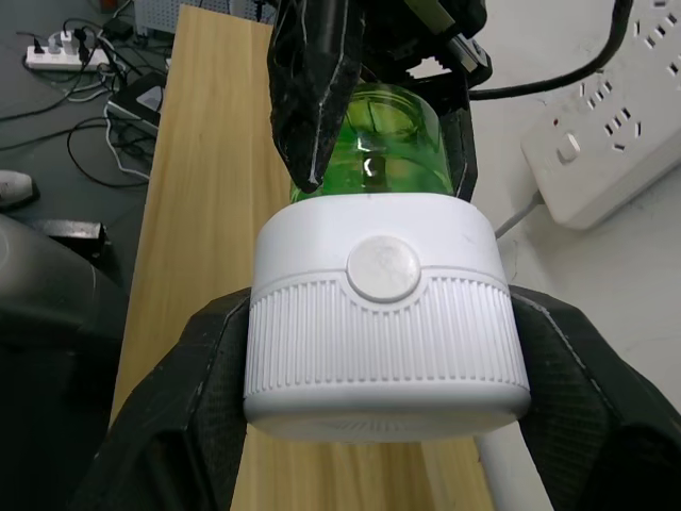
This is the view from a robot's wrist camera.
The surface at (169, 234) sits 36.3cm from the camera.
Between the surface at (60, 134) and the surface at (457, 27), the lens is nearest to the surface at (457, 27).
Along the camera's viewing axis, the surface at (230, 262) is 36.7cm out.
Seen from the camera, the surface at (367, 242) lies at a depth of 7.6cm.
Between the surface at (465, 66) and the surface at (605, 114), the object deeper in the scene is the surface at (605, 114).
